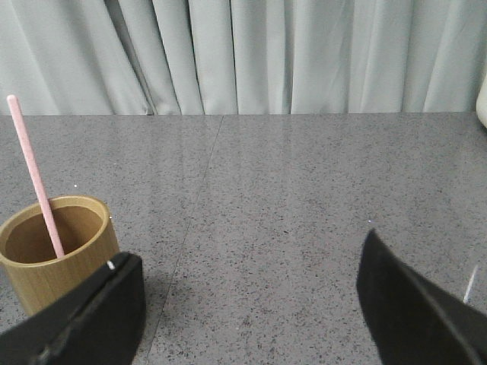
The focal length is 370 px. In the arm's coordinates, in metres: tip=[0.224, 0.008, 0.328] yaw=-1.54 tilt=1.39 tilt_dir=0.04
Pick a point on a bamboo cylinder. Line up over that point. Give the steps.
Bamboo cylinder: pixel (53, 262)
Where the gripper would land: below the picture
Error right in the picture ≈ -0.138 m
Error up in the picture ≈ 0.106 m
Picture right, in the arm's axes = (cos(yaw), sin(yaw)) = (cos(-1.54), sin(-1.54)) = (0.031, -1.000)
Picture up, in the arm's axes = (-sin(yaw), cos(yaw)) = (1.000, 0.031)
Move = error right · picture right + error up · picture up = -0.138 · (0.031, -1.000) + 0.106 · (1.000, 0.031) = (0.102, 0.141) m
Goal = tip + move = (0.224, 0.008) + (0.102, 0.141) = (0.326, 0.149) m
Length of the move = √(0.102² + 0.141²) = 0.174 m
Lined up already (within 0.02 m)? 0.174 ≥ 0.02, so no
